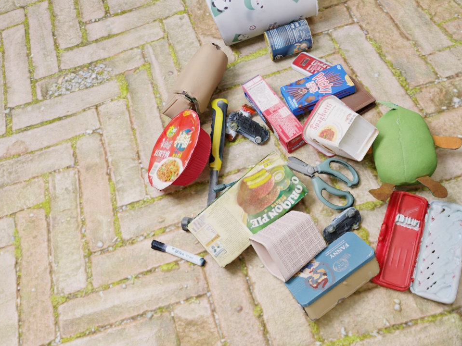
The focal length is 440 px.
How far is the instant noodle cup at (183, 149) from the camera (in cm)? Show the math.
Edge pixels: (195, 112), (151, 186)
Physical size ≈ 19.4 cm
Size in pixels = √((195 - 151)² + (186 - 112)²) = 86 px
Distance from the camera = focal length × physical size / size in pixels = 440 × 19.4 / 86 = 99.3 cm
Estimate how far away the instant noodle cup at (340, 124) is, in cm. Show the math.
Edge pixels: (310, 112), (368, 151)
Physical size ≈ 14.5 cm
Size in pixels = √((368 - 310)² + (151 - 112)²) = 70 px
Distance from the camera = focal length × physical size / size in pixels = 440 × 14.5 / 70 = 91.1 cm
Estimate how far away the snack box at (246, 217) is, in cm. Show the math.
Edge pixels: (204, 247), (291, 169)
Physical size ≈ 24.2 cm
Size in pixels = √((291 - 204)² + (247 - 169)²) = 117 px
Distance from the camera = focal length × physical size / size in pixels = 440 × 24.2 / 117 = 91.0 cm
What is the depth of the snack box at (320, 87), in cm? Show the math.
Edge pixels: (286, 102), (349, 77)
Physical size ≈ 16.1 cm
Size in pixels = √((349 - 286)² + (102 - 77)²) = 68 px
Distance from the camera = focal length × physical size / size in pixels = 440 × 16.1 / 68 = 104.2 cm
